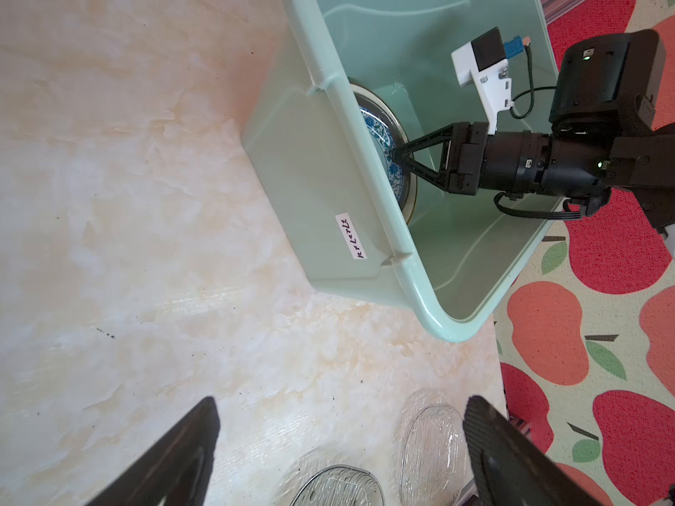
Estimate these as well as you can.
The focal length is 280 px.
1. Which is at less depth: point column 208, row 285 or point column 341, row 129?
[A] point column 208, row 285
[B] point column 341, row 129
B
2. Q: distance between point column 252, row 26 and point column 92, row 235?
[A] 43 cm
[B] 27 cm
B
3. Tell me how far into the scene point column 482, row 171 sits, measured from the camera.
[A] 18 cm
[B] 29 cm
B
4. How do point column 252, row 26 and point column 17, row 314 compare, which is closer to the camera?
[A] point column 17, row 314
[B] point column 252, row 26
A
